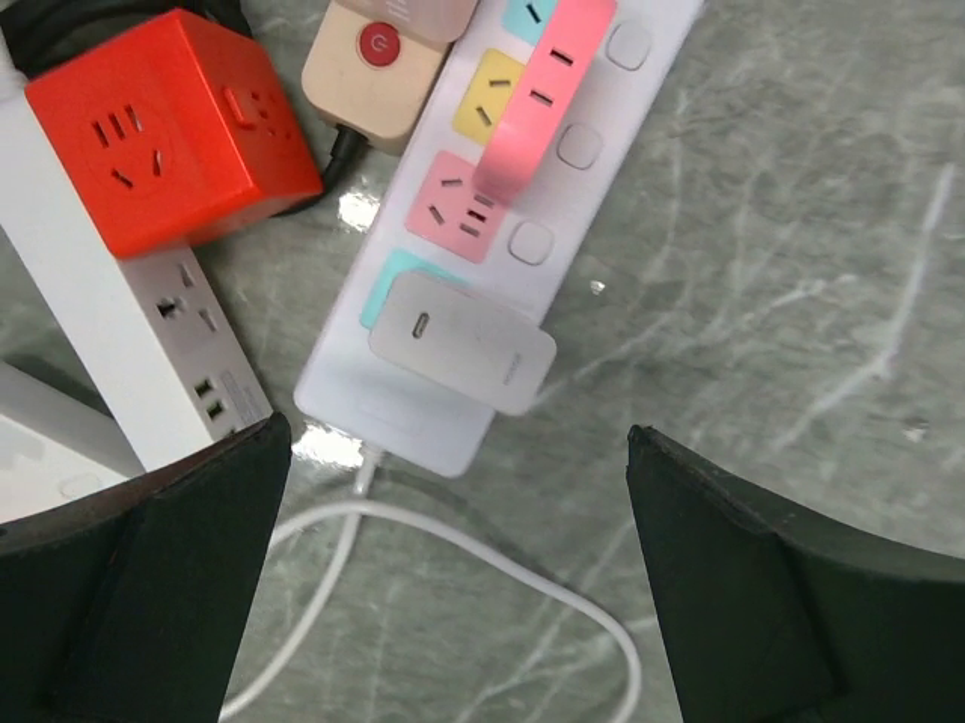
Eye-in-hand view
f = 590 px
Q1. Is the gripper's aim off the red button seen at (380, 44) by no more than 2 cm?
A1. nope

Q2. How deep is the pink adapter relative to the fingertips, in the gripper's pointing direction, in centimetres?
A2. 9.3 cm

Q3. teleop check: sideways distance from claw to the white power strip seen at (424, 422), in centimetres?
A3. left: 1.8 cm

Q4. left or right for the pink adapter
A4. right

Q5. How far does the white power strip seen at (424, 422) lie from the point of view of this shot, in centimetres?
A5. 24.4 cm

